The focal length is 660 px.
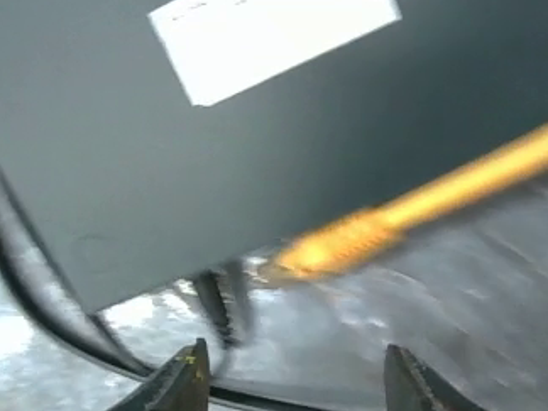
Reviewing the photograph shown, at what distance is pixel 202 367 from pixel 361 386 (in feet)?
0.199

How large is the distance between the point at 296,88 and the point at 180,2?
31 millimetres

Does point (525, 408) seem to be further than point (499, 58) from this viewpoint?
Yes

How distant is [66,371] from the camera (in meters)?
0.210

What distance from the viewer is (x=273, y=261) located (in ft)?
0.547

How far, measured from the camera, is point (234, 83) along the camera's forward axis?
14.7 centimetres

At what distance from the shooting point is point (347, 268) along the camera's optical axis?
0.596ft

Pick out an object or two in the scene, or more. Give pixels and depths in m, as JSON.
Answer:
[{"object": "plug", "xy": [334, 246], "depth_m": 0.159}, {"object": "thin black lead", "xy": [220, 296], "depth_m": 0.192}]

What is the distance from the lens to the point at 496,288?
0.565ft

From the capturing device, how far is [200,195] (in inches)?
6.11

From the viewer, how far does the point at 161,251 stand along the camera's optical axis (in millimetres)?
162

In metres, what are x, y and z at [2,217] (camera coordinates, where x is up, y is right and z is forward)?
(-0.004, -0.083, 0.207)

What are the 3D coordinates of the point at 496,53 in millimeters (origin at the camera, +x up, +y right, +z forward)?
(30, 44, 134)

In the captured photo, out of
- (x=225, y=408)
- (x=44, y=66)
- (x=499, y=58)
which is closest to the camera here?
(x=499, y=58)

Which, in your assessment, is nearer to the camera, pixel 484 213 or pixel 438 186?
pixel 438 186

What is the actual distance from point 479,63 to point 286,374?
0.103m

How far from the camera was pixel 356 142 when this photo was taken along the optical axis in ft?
0.469

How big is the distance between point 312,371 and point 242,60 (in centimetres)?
9.2
